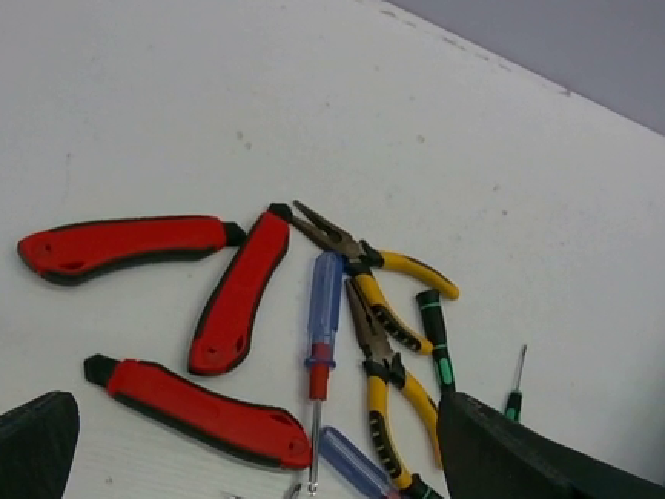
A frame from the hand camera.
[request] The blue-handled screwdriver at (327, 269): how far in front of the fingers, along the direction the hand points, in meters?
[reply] approx. 0.251 meters
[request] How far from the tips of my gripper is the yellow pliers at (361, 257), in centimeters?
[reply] approx. 35.0 centimeters
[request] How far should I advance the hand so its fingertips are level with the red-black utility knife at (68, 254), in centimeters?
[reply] approx. 20.4 centimeters
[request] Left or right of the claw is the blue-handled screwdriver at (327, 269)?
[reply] right
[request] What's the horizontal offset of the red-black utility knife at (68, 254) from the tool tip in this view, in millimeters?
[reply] left by 130 millimeters
